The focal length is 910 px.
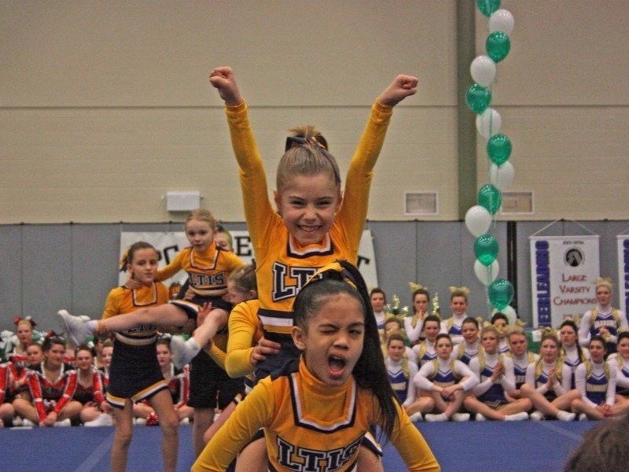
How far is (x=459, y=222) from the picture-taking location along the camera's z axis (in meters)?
14.5

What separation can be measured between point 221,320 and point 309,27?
34.6ft

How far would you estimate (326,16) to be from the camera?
48.5 feet

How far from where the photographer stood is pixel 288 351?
10.5ft

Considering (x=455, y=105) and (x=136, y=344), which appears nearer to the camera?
(x=136, y=344)

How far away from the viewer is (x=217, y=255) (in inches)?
220

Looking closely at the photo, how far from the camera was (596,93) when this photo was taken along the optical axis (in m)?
15.0

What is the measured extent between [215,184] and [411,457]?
480 inches

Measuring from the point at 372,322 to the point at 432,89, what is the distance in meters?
12.3

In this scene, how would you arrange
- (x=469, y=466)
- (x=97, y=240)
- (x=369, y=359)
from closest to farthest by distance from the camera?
1. (x=369, y=359)
2. (x=469, y=466)
3. (x=97, y=240)

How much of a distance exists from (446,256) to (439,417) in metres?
6.28

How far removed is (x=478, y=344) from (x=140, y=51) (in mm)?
8338

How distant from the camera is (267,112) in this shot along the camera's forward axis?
1488 centimetres

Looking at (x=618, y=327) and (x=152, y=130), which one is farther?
(x=152, y=130)

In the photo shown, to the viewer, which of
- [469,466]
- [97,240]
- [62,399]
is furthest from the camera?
[97,240]

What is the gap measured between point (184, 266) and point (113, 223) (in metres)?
9.10

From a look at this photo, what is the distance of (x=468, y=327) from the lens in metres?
8.91

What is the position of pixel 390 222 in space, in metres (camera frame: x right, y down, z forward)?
(1.21, -0.22, 14.45)

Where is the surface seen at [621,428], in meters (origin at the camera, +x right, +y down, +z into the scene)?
(0.43, 0.27, 1.27)

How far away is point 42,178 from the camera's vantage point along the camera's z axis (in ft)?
48.3

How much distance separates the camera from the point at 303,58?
14805mm

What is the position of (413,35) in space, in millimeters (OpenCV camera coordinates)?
(1618, -3280, 14836)

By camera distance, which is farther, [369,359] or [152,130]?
[152,130]
